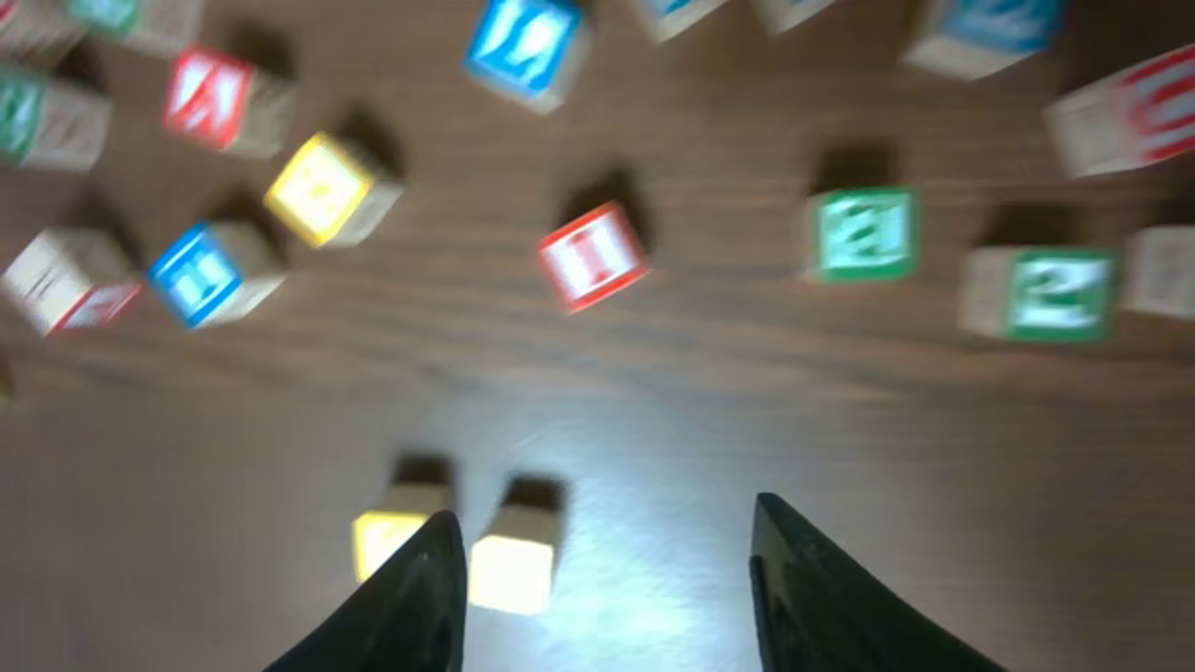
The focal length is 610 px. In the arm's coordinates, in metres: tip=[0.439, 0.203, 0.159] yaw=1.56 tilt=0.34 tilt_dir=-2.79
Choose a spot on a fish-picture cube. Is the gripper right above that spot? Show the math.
Fish-picture cube: at (71, 279)
Going straight down, the gripper lands at: (641, 371)
Gap right in the image ≈ -0.233 m
Gap up in the image ≈ 0.038 m
Image right, in the arm's axes = (cos(yaw), sin(yaw)) = (cos(1.56), sin(1.56)) = (0.011, 1.000)
Image up, in the arm's axes = (-sin(yaw), cos(yaw)) = (-1.000, 0.011)
Move = gap right × image right + gap up × image up = -0.233 × (0.011, 1.000) + 0.038 × (-1.000, 0.011) = (-0.041, -0.233) m
New position = tip + move = (0.439, 0.203) + (-0.041, -0.233) = (0.398, -0.030) m
Length of the move = √((-0.041)² + (-0.233)²) = 0.237 m
Lined up (within 0.02 m)? 0.237 ≥ 0.02, so no
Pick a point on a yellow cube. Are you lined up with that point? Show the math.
Yellow cube: at (333, 195)
Going straight down, the gripper lands at: (641, 371)
Gap right in the image ≈ -0.116 m
Gap up in the image ≈ 0.071 m
Image right, in the arm's axes = (cos(yaw), sin(yaw)) = (cos(1.56), sin(1.56)) = (0.011, 1.000)
Image up, in the arm's axes = (-sin(yaw), cos(yaw)) = (-1.000, 0.011)
Move = gap right × image right + gap up × image up = -0.116 × (0.011, 1.000) + 0.071 × (-1.000, 0.011) = (-0.072, -0.115) m
New position = tip + move = (0.439, 0.203) + (-0.072, -0.115) = (0.367, 0.088) m
Length of the move = √((-0.072)² + (-0.115)²) = 0.136 m
Lined up (within 0.02 m)? 0.136 ≥ 0.02, so no
